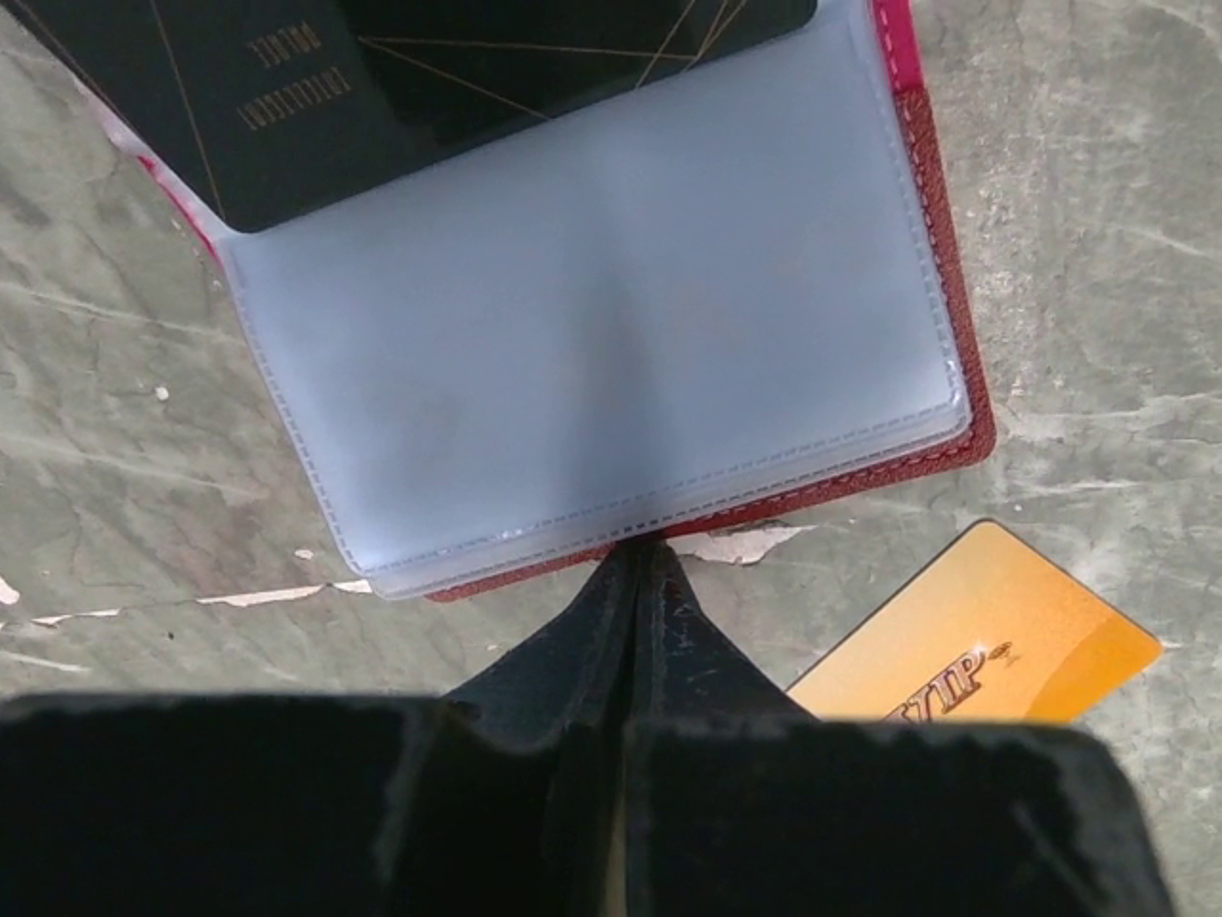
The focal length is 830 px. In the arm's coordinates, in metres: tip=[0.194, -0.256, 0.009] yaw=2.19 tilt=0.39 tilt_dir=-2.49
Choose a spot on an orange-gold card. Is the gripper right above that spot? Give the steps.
Orange-gold card: pixel (993, 644)
Spot straight below the gripper: (646, 553)
Error right in the picture ≈ 0.068 m
Error up in the picture ≈ -0.022 m
Picture right, in the arm's axes = (cos(yaw), sin(yaw)) = (cos(2.19), sin(2.19)) = (-0.580, 0.814)
Picture up, in the arm's axes = (-sin(yaw), cos(yaw)) = (-0.814, -0.580)
Move = error right × picture right + error up × picture up = 0.068 × (-0.580, 0.814) + (-0.022) × (-0.814, -0.580) = (-0.022, 0.068) m
Target = tip + move = (0.194, -0.256) + (-0.022, 0.068) = (0.172, -0.188) m
Distance to move = √((-0.022)² + 0.068²) = 0.071 m
Lined up (within 0.02 m)? 0.071 ≥ 0.02, so no
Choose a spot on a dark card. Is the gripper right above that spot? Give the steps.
Dark card: pixel (296, 100)
Spot straight below the gripper: (646, 553)
Error right in the picture ≈ -0.042 m
Error up in the picture ≈ 0.078 m
Picture right, in the arm's axes = (cos(yaw), sin(yaw)) = (cos(2.19), sin(2.19)) = (-0.580, 0.814)
Picture up, in the arm's axes = (-sin(yaw), cos(yaw)) = (-0.814, -0.580)
Move = error right × picture right + error up × picture up = -0.042 × (-0.580, 0.814) + 0.078 × (-0.814, -0.580) = (-0.039, -0.079) m
Target = tip + move = (0.194, -0.256) + (-0.039, -0.079) = (0.155, -0.335) m
Distance to move = √((-0.039)² + (-0.079)²) = 0.088 m
Lined up (within 0.02 m)? 0.088 ≥ 0.02, so no
